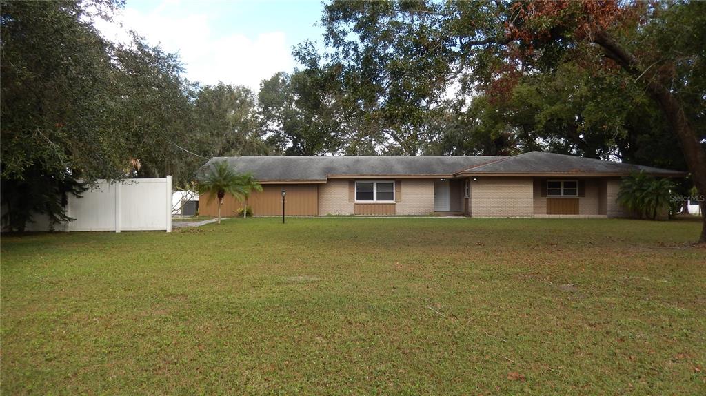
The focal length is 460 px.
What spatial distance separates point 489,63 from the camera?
9.71 metres

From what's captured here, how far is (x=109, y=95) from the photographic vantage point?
1098 cm

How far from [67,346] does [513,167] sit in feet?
75.5

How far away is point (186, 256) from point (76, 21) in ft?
17.0

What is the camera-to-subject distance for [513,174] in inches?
926

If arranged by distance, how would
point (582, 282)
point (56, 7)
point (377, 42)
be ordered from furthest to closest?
point (377, 42) → point (56, 7) → point (582, 282)

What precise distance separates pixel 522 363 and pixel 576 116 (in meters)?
27.8

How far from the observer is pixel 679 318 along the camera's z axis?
470 cm

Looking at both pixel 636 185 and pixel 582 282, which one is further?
pixel 636 185

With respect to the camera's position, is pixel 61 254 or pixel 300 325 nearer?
pixel 300 325

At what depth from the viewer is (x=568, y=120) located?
27.4 metres

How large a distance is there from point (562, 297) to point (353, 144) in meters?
7.78

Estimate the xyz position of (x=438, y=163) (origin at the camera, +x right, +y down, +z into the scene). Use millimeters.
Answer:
(5083, -2058, 27344)

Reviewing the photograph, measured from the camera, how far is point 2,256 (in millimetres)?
9078

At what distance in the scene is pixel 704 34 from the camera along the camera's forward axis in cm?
1112

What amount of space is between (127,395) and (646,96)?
19.1 m

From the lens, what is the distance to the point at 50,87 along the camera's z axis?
29.8 feet

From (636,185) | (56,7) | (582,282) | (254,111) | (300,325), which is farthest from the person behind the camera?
(254,111)

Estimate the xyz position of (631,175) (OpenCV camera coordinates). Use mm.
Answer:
(13883, -1101, 22859)

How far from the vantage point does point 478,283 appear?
6.35 m

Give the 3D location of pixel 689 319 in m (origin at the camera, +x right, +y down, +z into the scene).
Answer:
(3.43, 1.24, 4.66)

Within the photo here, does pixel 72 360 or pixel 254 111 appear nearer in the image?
pixel 72 360

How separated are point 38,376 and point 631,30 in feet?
49.7
